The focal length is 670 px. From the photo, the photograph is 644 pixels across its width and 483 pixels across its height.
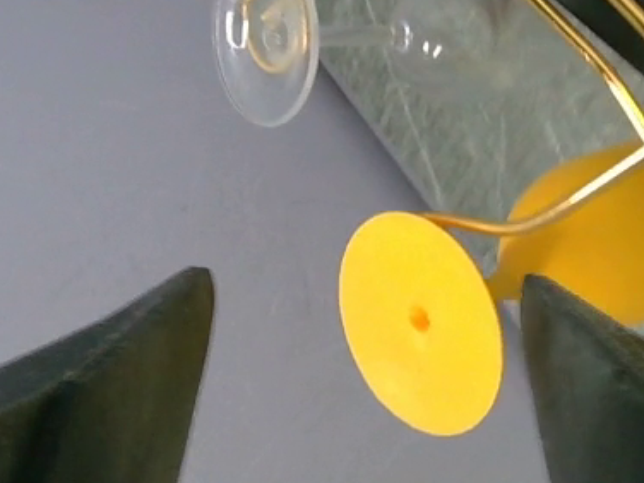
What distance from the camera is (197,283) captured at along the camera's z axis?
14.6 cm

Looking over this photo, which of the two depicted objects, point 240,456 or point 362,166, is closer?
point 240,456

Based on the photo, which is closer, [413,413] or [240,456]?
[413,413]

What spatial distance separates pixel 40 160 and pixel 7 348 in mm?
151

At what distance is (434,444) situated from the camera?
1.569 ft

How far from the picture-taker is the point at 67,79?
555 millimetres

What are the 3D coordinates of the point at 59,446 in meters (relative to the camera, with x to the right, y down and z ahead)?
(-0.032, 0.025, 0.087)

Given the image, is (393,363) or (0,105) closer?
(393,363)

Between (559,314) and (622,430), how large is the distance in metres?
0.033

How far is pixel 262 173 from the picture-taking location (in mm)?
573

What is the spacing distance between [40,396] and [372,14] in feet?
1.814

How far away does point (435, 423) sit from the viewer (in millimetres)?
220

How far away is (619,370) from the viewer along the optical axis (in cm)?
9.6

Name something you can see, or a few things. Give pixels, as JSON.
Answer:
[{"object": "orange wine glass", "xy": [605, 249]}]

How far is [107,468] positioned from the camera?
0.100 m

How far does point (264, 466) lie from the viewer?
424 mm

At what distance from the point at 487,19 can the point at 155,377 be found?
0.802 feet

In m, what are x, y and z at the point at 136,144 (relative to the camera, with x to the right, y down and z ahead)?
(-0.147, -0.077, 0.540)
